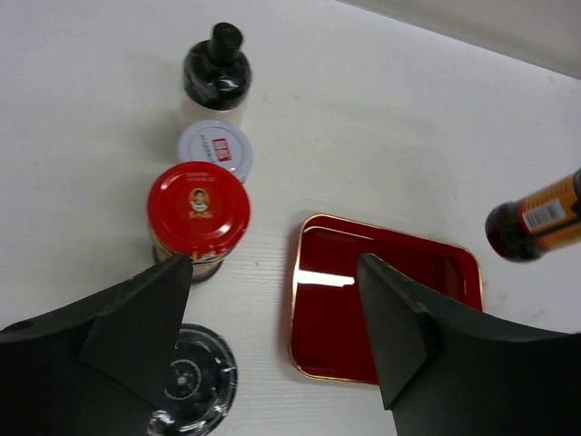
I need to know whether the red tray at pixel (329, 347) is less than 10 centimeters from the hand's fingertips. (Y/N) N
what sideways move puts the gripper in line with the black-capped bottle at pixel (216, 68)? 5.0 centimeters left
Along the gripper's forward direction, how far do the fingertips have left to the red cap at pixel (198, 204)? 7.0 centimeters
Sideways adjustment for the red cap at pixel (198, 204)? 4.9 centimeters left
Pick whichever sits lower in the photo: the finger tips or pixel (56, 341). pixel (56, 341)
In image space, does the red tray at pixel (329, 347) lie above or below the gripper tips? below
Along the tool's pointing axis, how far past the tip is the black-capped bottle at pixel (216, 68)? 19.6 centimeters
